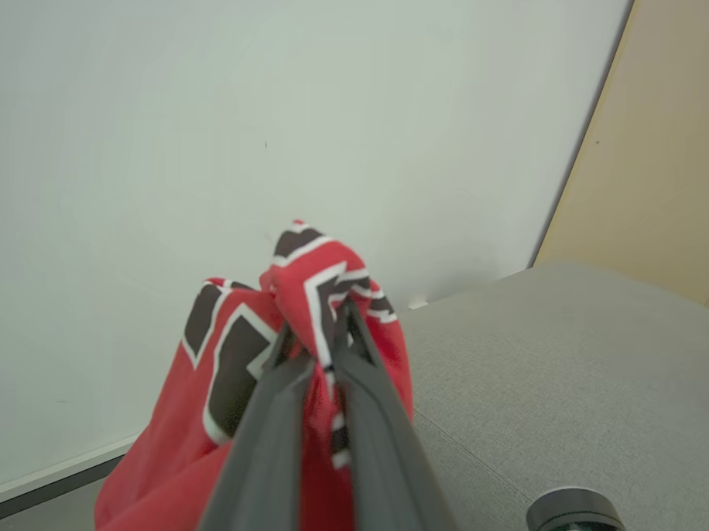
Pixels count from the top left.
Judging by eye, point 148,256 is 0.54 metres from the camera.
The distance separating point 278,150 and point 17,60 is roughly 0.36 metres.
Along the camera's viewing axis, point 17,60 is 0.36 metres out.
Of point 628,108 and point 278,150, the camera is farther from point 628,108.
In this image, the depth of point 617,20 is roughly 1.38 metres.
From where the picture was taken, point 645,63 is about 1.27 metres away.
